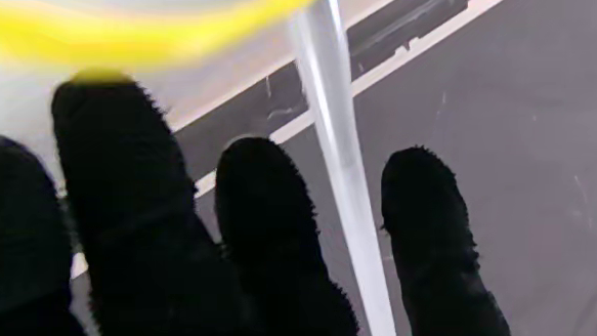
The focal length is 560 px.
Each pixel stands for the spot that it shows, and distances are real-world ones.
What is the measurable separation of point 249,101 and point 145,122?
0.444 meters

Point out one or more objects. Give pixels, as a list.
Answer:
- yellow Ethernet cable (172, 31)

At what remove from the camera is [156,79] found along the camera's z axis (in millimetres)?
409

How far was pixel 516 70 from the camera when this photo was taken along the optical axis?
1.888ft

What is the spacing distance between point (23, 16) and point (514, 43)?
49.7 cm

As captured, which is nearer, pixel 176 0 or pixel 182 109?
pixel 176 0

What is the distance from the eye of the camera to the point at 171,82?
0.436 metres

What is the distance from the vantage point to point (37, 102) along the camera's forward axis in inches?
12.14

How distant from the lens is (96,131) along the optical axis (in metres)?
0.095

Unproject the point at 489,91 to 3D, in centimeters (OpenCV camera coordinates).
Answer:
(20.4, -8.1, 56.8)

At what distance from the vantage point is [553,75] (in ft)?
1.903

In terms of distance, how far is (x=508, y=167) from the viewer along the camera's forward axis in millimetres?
558

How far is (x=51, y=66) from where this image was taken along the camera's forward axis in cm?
28.1

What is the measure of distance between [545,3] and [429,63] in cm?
16.5

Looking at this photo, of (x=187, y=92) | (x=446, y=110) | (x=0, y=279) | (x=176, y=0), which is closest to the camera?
(x=0, y=279)

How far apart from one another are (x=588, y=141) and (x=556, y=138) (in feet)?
0.131

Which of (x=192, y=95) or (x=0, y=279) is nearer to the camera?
(x=0, y=279)

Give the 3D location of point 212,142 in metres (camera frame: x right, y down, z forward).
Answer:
(-0.075, -0.024, 0.528)
